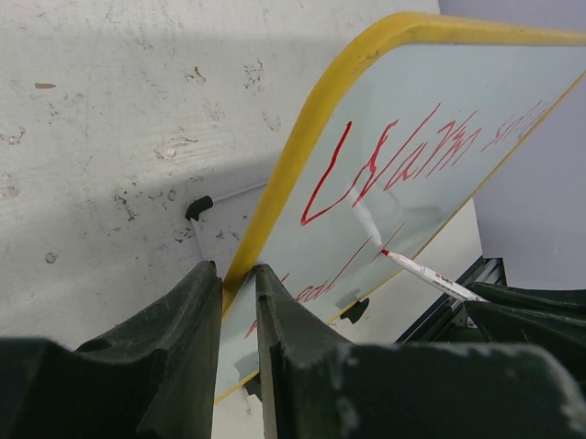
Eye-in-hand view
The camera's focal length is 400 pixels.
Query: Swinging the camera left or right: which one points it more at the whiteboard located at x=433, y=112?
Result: Right.
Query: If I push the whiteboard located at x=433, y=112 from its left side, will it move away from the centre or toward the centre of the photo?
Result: Away from the centre.
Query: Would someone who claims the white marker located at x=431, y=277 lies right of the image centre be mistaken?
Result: No.
